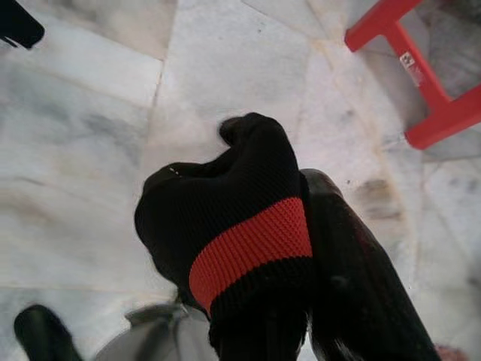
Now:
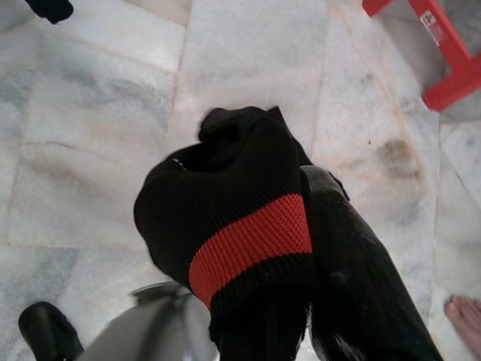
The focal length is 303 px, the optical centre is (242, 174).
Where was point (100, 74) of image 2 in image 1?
[72, 109]
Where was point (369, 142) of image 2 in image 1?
[348, 181]
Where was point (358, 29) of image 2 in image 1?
[341, 65]
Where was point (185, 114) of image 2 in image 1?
[158, 151]
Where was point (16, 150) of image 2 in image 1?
out of view
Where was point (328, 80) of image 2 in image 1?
[307, 116]
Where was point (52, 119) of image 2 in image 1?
[21, 154]
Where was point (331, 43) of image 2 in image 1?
[312, 79]
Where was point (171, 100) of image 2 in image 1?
[145, 136]
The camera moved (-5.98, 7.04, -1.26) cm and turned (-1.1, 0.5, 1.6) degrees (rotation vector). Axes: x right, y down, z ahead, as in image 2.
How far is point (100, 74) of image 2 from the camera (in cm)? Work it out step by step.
Match in image 1: (72, 109)
Lens distortion: small
Without the rotation = (72, 109) rotated by (1.1, -0.5, -1.6) degrees = (66, 107)
Shift in x = 66 - 100 = -34 px
Pixels from centre = 66 - 242 = -176 px
Depth = (focal length * move right - pixels from centre * move ahead) / shift = (303 * (-5.98) - (-176) * (-1.26)) / (-34) = (-1811.94 - 221.76) / (-34) = -2033.7 / (-34) = 59.8 cm
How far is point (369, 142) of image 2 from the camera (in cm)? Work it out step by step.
Match in image 1: (348, 181)
Lens distortion: small
Without the rotation = (348, 181) rotated by (1.1, -0.5, -1.6) degrees = (345, 172)
Shift in y = 172 - 142 = 30 px
Pixels from centre = 172 - 174 = -2 px
Depth = (focal length * move down - pixels from centre * move ahead) / shift = (303 * 7.04 - (-2) * (-1.26)) / 30 = (2133.12 - 2.52) / 30 = 2130.6 / 30 = 71.0 cm
